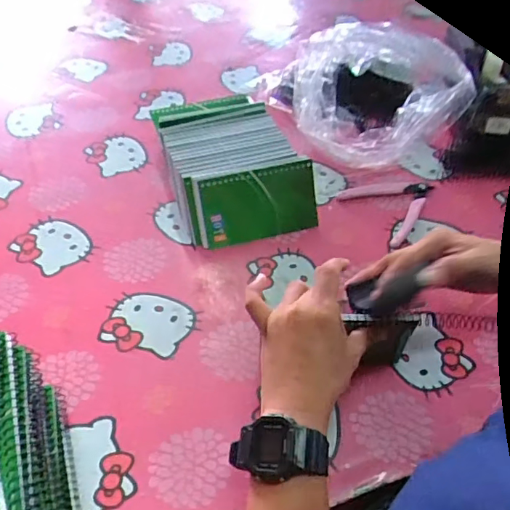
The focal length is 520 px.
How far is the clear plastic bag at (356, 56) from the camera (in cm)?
67.9
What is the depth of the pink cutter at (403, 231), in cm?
62.6
